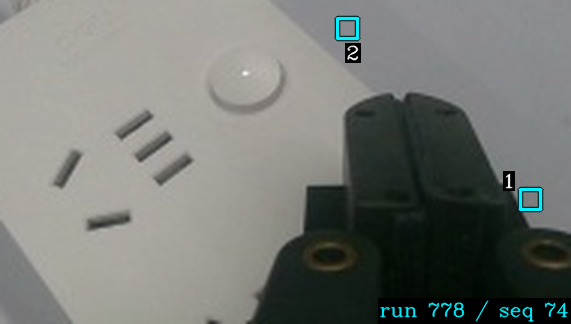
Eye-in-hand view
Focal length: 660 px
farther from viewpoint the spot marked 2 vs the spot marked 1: the spot marked 2
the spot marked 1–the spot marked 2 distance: 65 mm
